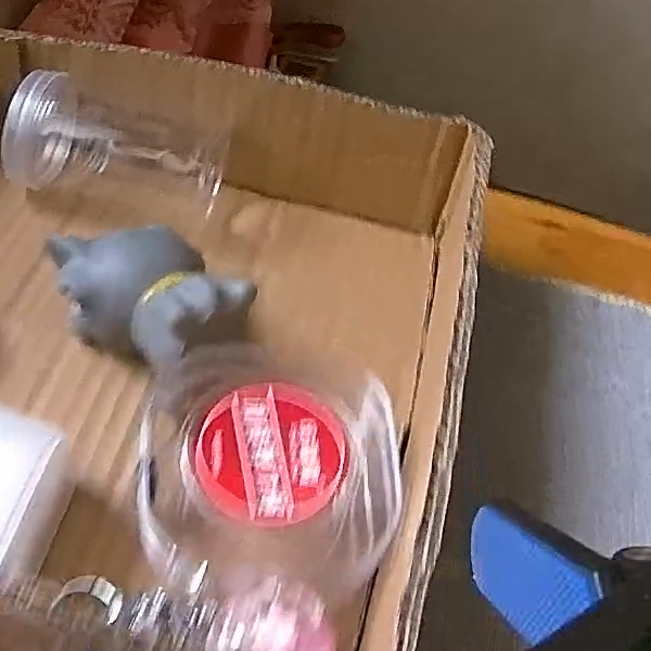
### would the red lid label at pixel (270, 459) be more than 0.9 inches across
Yes

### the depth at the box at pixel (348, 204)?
14.3 inches

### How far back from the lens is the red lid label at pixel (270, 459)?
8.7 inches

